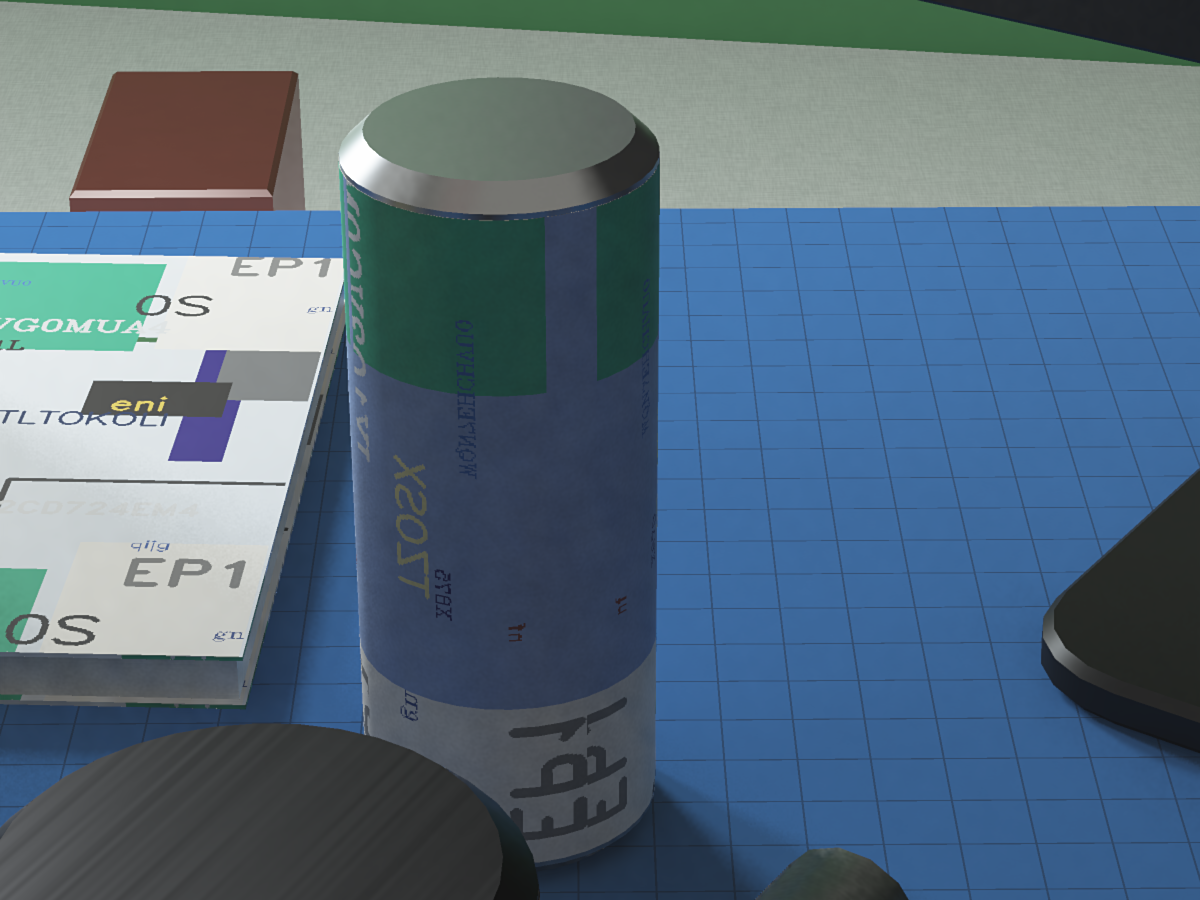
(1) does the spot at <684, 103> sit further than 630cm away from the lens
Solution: no
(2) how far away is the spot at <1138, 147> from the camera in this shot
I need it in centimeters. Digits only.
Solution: 318.9
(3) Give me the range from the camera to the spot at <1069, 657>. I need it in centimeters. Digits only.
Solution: 60.1
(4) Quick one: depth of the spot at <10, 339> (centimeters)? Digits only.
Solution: 71.9
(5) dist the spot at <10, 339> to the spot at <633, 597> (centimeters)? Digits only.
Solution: 23.6
